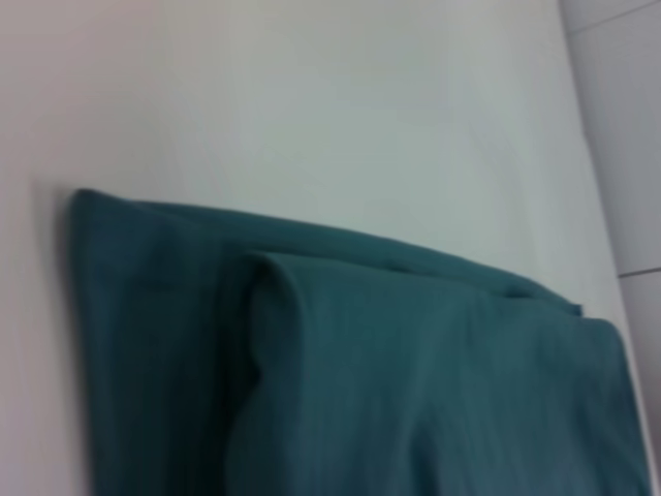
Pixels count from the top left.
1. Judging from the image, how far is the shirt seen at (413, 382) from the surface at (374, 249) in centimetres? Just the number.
5.8
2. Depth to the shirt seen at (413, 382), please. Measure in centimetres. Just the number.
26.1
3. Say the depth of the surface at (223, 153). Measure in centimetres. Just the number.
20.9
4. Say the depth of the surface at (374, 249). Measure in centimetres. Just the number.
27.2
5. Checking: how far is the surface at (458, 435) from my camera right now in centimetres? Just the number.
28.8
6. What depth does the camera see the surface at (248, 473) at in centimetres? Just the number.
18.0
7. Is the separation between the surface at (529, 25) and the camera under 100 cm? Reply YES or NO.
YES
